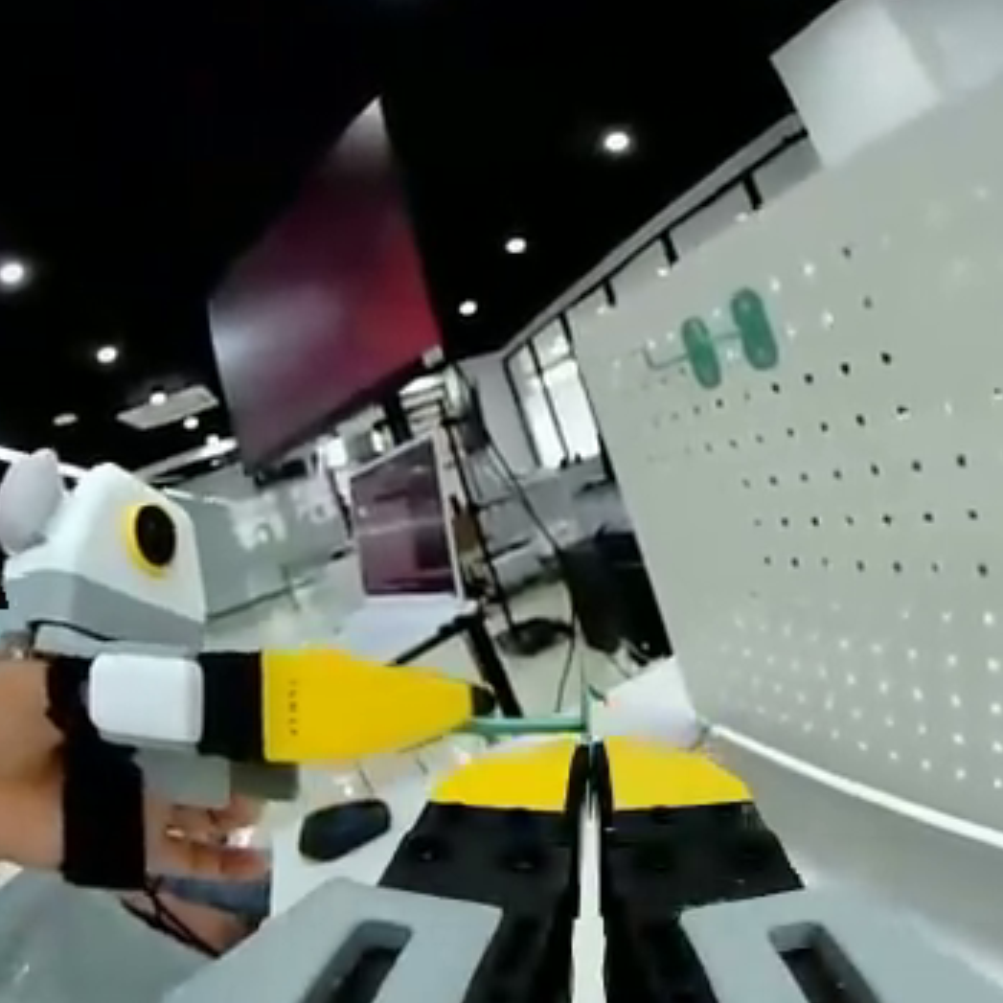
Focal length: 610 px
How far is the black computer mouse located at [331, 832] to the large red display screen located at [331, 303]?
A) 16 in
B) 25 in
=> B) 25 in
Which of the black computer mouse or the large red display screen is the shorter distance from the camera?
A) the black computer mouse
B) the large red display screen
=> A) the black computer mouse
